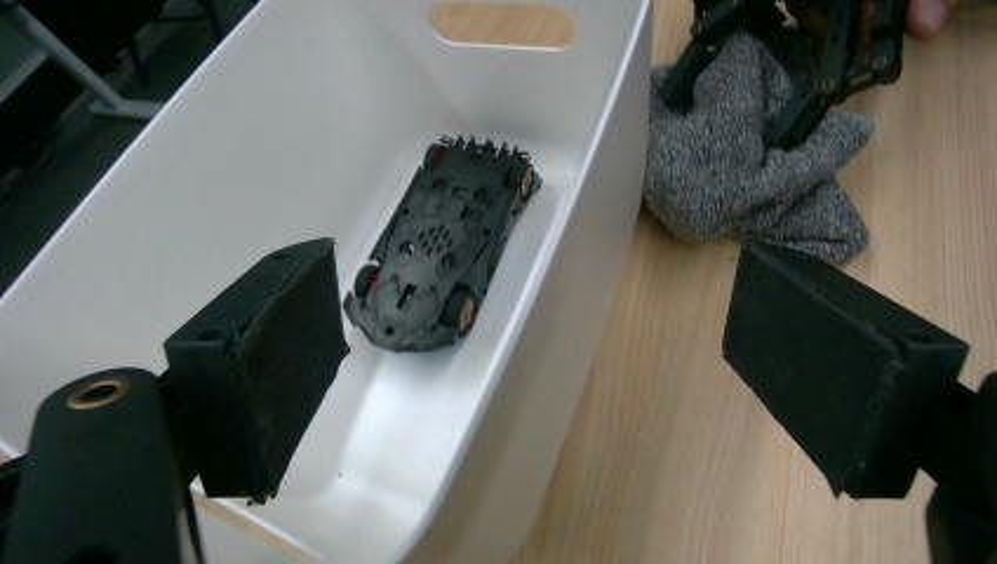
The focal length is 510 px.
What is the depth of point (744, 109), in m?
0.266
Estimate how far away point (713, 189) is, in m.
0.252
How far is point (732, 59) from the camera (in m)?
0.293
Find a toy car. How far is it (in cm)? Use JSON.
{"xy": [438, 245], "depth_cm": 28.6}
